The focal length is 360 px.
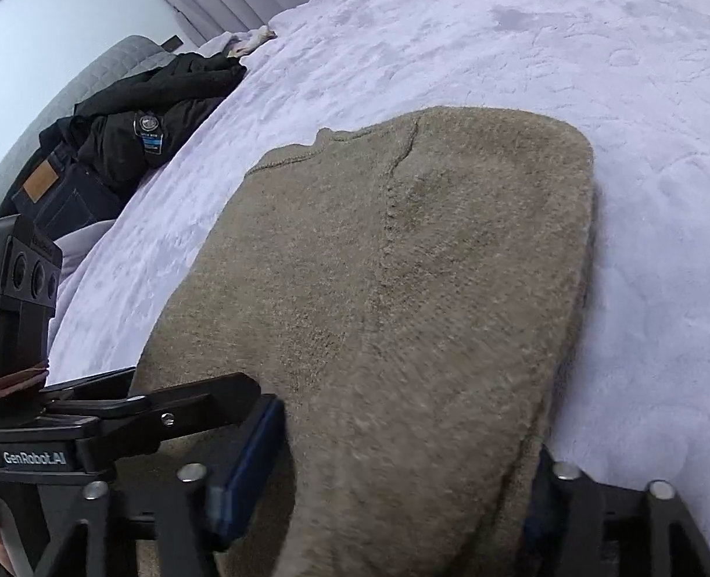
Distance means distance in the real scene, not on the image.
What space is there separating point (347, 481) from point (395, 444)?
0.054 feet

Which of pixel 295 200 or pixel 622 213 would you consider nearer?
pixel 622 213

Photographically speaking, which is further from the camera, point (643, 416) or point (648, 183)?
point (648, 183)

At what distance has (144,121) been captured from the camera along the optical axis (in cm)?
54.6

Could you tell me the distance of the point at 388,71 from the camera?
0.274 metres

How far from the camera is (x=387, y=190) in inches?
5.68

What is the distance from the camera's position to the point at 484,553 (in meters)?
0.065

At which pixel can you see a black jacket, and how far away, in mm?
(154, 111), 561 mm

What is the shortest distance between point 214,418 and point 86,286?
608mm

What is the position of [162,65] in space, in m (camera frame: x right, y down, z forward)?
(-0.919, -1.062, 1.263)

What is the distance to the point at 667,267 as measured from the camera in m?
0.087

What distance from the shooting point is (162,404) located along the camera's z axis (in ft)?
0.363

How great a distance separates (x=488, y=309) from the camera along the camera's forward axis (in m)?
0.096

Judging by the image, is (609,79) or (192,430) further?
(609,79)

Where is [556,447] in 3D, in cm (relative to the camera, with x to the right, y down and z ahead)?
(5.8, 4.5, 8.3)

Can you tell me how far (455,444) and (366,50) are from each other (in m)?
0.406

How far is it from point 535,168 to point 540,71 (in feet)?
0.387

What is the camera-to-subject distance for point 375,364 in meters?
0.103
